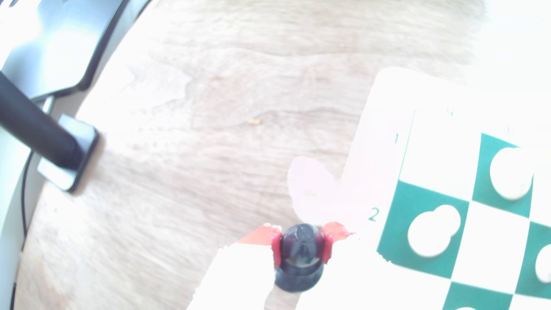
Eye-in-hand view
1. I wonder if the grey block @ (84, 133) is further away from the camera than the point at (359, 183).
yes
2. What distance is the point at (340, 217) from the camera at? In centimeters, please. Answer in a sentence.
The point at (340, 217) sits 14.9 cm from the camera.
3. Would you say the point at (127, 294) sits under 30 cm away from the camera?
yes
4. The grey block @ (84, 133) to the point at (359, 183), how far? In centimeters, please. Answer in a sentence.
The distance from the grey block @ (84, 133) to the point at (359, 183) is 16.4 cm.
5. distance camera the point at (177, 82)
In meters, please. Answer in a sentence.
The point at (177, 82) sits 0.194 m from the camera.
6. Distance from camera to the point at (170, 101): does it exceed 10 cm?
yes
